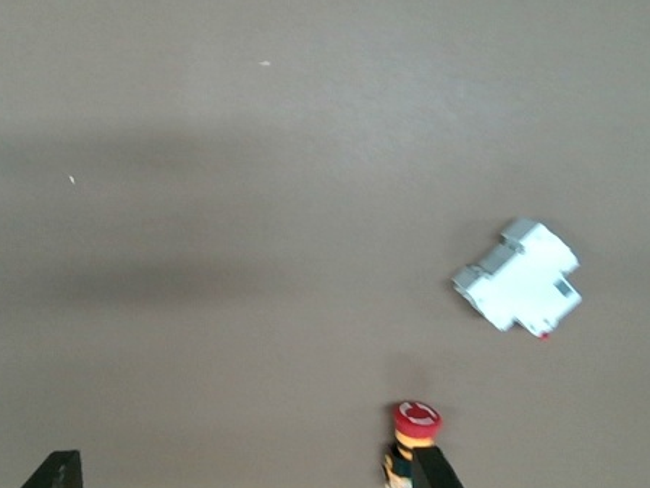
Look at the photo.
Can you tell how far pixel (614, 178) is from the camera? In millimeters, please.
450mm
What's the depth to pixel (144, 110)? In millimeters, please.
404mm
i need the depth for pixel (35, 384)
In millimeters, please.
436mm
